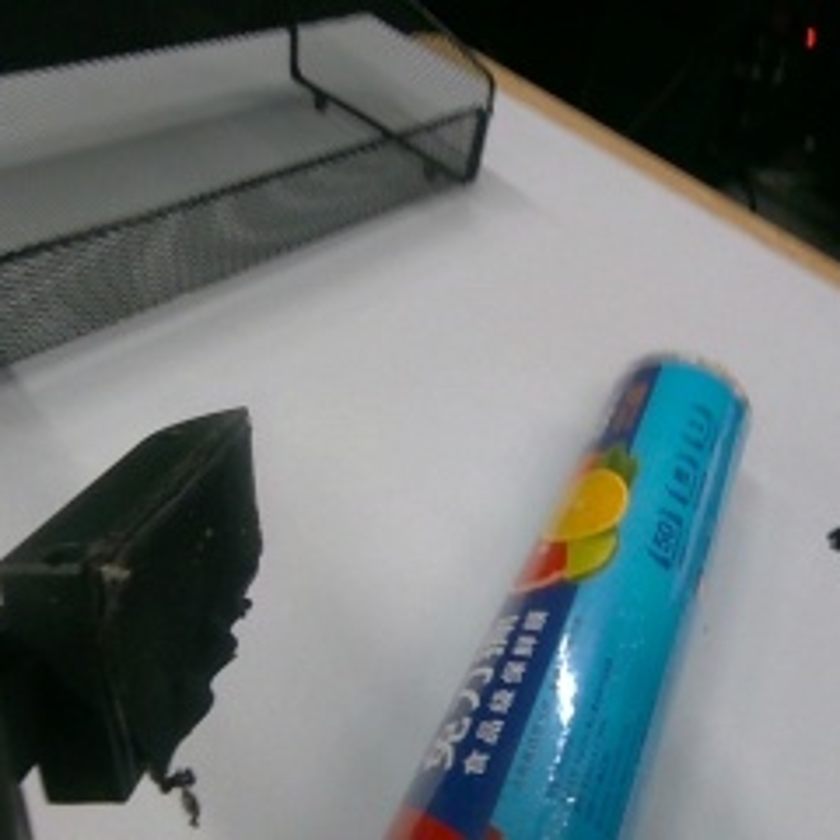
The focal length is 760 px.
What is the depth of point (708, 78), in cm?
166.7
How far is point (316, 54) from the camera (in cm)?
55.5
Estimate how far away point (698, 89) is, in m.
1.689
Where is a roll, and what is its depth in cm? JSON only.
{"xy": [607, 607], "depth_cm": 21.6}
